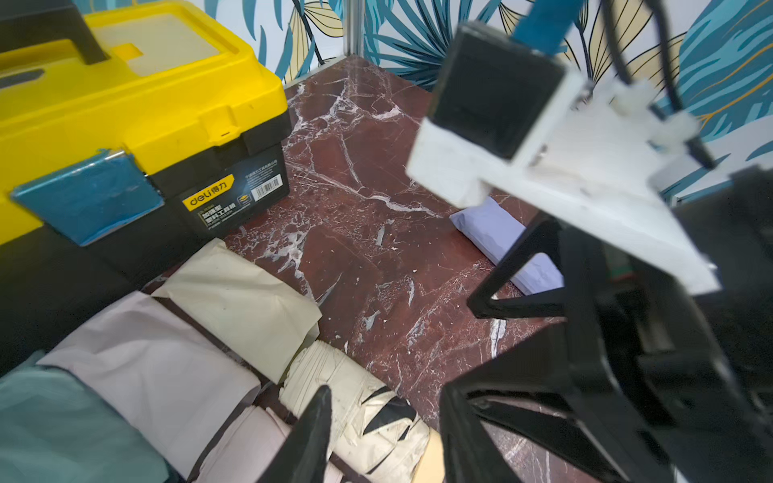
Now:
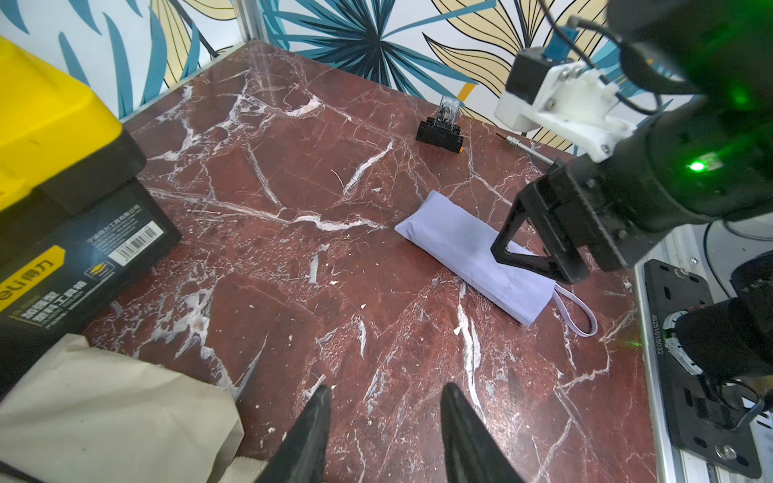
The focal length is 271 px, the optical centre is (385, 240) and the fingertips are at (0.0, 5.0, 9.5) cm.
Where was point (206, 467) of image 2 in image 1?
[299, 338]
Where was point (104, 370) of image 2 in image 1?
[238, 265]
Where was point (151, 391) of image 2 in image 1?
[265, 285]
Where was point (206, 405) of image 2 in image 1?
[302, 302]
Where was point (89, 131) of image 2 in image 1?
[274, 105]
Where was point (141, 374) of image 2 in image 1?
[259, 273]
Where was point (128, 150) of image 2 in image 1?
[286, 121]
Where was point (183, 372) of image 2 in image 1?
[284, 281]
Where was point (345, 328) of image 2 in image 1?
[399, 283]
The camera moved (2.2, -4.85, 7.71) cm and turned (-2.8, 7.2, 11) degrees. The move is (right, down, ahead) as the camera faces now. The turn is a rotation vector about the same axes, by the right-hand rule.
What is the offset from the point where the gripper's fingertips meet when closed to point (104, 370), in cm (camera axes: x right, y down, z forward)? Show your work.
In image 1: (238, 265)
Lens distortion: small
Corrected for the turn = (238, 265) rotated by (2.8, -7.2, -11) degrees = (199, 286)
Parallax in x = 199 - 104 = 95 px
Pixels from centre = 199 - 385 = -186 px
Depth = (focal length * move right - pixels from centre * move ahead) / parallax = (271 * 2.2 - (-186) * 7.71) / 95 = (596.2 - (-1434.06)) / 95 = 2030.26 / 95 = 21.4 cm
Right of the camera ~ -22.3 cm
Down from the camera ~ 9.7 cm
Offset = (right, down, depth) - fingertips = (-22.3, 9.7, 21.4) - (0.0, 5.0, 9.5) = (-22.3, 4.7, 11.9) cm
Between the fingers? no
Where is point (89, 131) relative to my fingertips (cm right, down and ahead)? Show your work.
In image 1: (274, 105)
Lens distortion: small
Corrected for the turn = (274, 105) rotated by (2.8, -7.2, -11) degrees = (200, 108)
Parallax in x = 200 - 89 = 111 px
Pixels from centre = 200 - 385 = -185 px
Depth = (focal length * move right - pixels from centre * move ahead) / parallax = (271 * 2.2 - (-185) * 7.71) / 111 = (596.2 - (-1426.35)) / 111 = 2022.55 / 111 = 18.2 cm
Right of the camera ~ -20.0 cm
Down from the camera ~ -7.0 cm
Offset = (right, down, depth) - fingertips = (-20.0, -7.0, 18.2) - (0.0, 5.0, 9.5) = (-20.0, -12.0, 8.7) cm
Between the fingers? no
